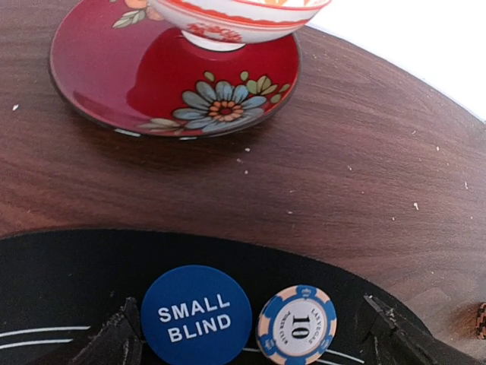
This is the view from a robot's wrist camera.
How far off is the chip at <298, 322> from the fingertips in each gripper direction (cm)? A rough figure will do. Leave out the unit. Positive means right and up and forward.
(+2, -1, +1)
How far off is the red-and-white ceramic bowl at <240, 22> from the fingertips in each gripper direction (cm)? A rough figure will do. Leave out the unit. Use signs: + is right and up and forward.
(+0, +11, +5)
What is the lateral distance, with direction, from the gripper tips to the blue disc at <196, 311> (cm)? A rough figure will do. Leave out the unit. Count right as positive.
-2
